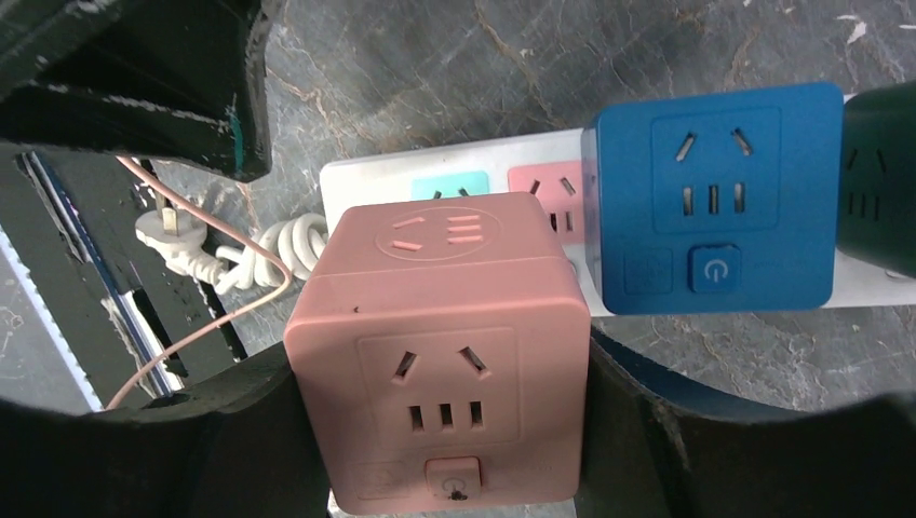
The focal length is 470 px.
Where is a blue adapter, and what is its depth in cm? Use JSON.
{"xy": [711, 167], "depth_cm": 12.2}
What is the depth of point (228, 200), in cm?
25.8
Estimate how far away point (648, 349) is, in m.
0.225
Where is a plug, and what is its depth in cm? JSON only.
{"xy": [440, 318], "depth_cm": 8.7}
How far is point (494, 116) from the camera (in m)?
0.217
